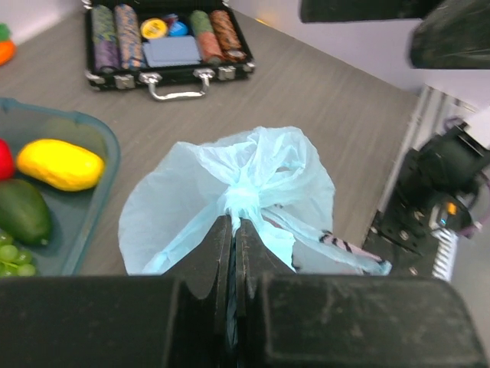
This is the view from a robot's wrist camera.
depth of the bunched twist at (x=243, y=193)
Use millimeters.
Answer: 154 millimeters
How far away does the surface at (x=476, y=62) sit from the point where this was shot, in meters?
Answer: 0.10 meters
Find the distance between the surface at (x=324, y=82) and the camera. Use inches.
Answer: 27 inches
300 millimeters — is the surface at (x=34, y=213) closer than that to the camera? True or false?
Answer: False
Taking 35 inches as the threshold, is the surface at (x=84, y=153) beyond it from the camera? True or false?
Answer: False
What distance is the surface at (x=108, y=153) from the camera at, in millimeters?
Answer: 415 millimeters
